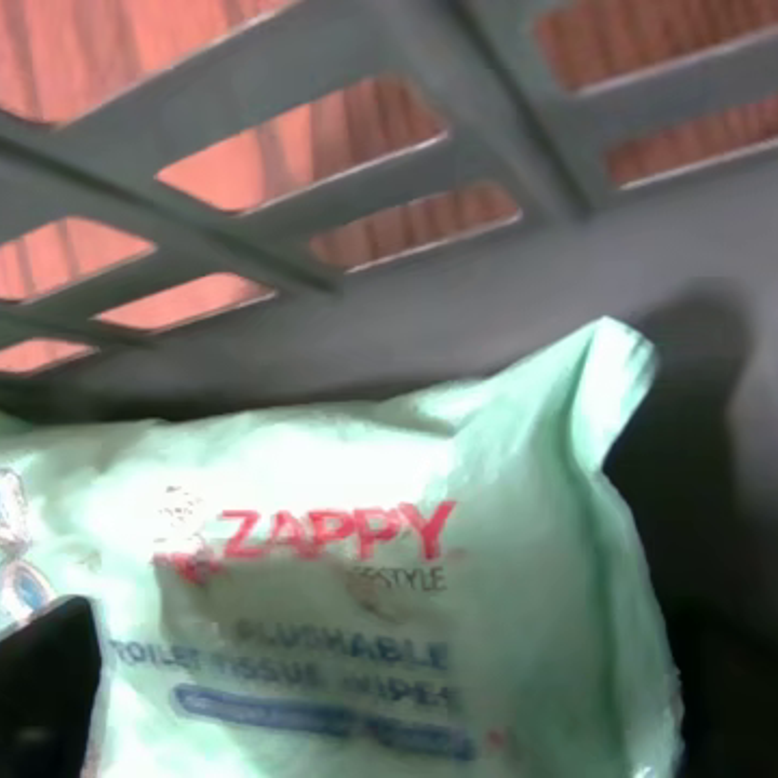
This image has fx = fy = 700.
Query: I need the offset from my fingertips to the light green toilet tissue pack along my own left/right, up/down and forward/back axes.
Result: 0.2 centimeters left; 1.6 centimeters up; 0.3 centimeters back
